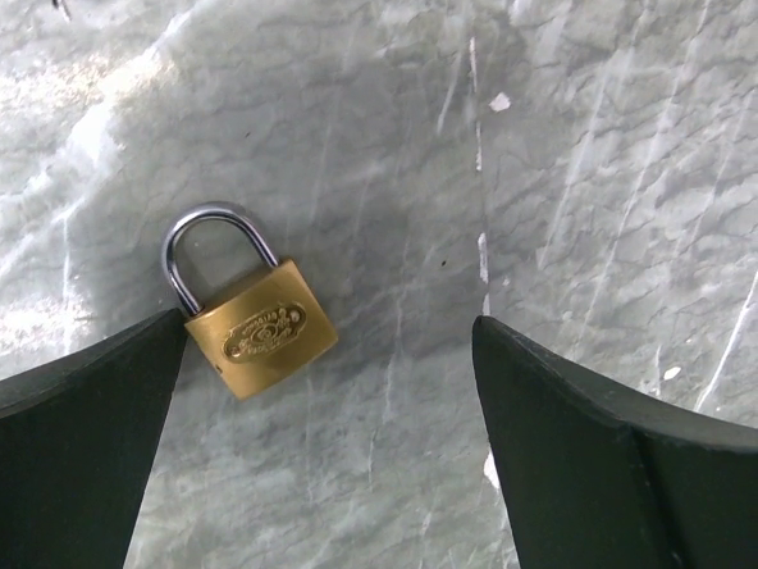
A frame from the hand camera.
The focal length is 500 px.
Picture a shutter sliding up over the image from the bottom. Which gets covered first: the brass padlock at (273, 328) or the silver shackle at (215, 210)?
The brass padlock
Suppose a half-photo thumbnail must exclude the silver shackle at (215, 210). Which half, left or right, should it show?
Right
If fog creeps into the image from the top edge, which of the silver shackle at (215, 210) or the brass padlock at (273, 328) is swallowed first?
The silver shackle
